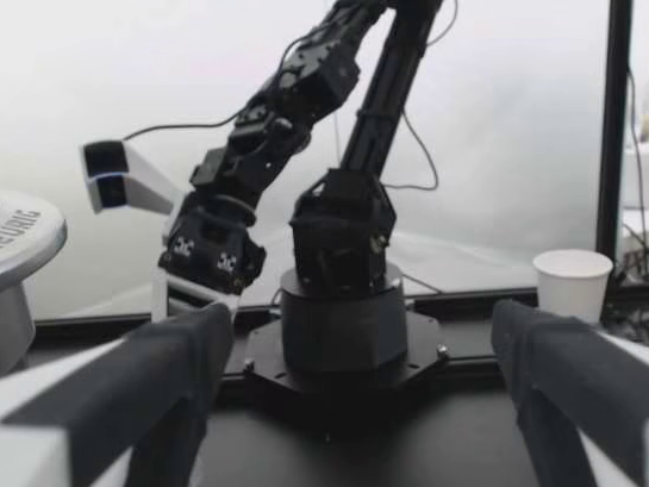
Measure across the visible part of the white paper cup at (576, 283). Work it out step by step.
Real span ~ 6.7 cm
Endpoints: (536, 273), (605, 290)
Span in the image = sqrt((605 - 536)**2 + (290 - 273)**2) = 71 px
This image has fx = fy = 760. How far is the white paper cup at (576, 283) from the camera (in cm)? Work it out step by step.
Depth = focal length * real span / span in the image = 760 * 6.7 / 71 = 71.7 cm
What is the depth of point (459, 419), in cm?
63.7
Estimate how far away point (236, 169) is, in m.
0.54
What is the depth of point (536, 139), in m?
0.89
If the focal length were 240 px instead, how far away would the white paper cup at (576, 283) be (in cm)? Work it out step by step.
Depth = focal length * real span / span in the image = 240 * 6.7 / 71 = 22.6 cm
